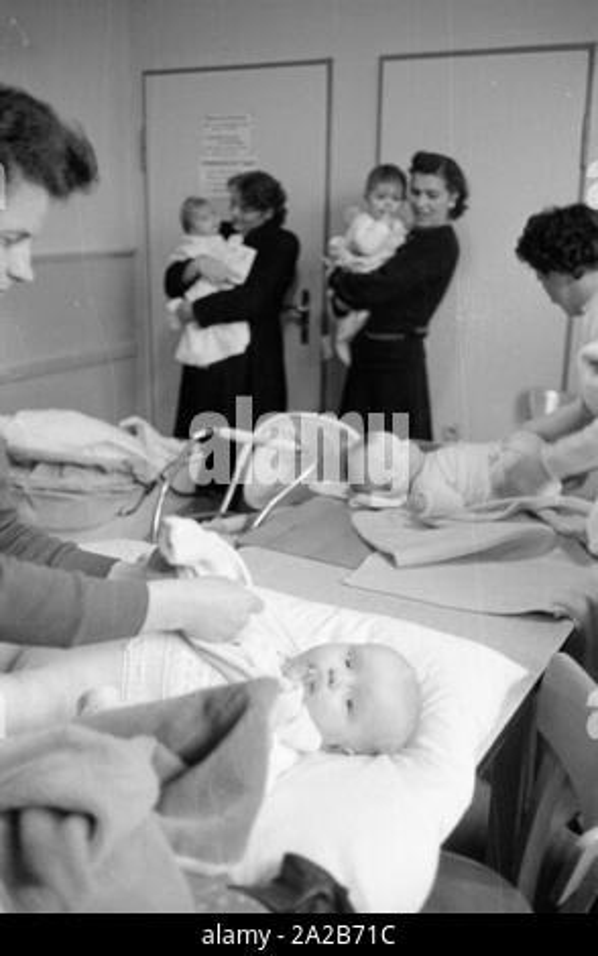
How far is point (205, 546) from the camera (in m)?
1.27
